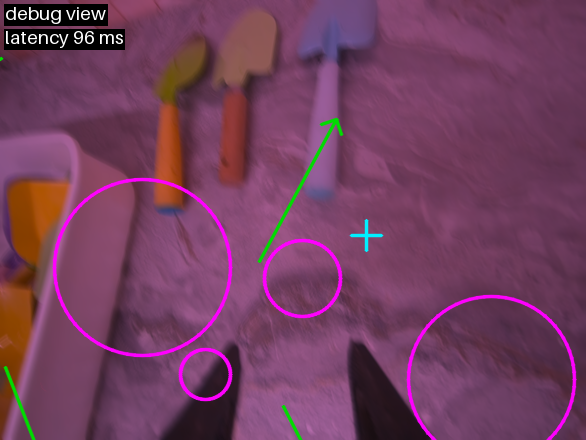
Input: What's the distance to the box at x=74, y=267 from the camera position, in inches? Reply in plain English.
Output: 7.8 in or so.
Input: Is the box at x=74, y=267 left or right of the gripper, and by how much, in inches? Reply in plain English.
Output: It's 7.2 in left.
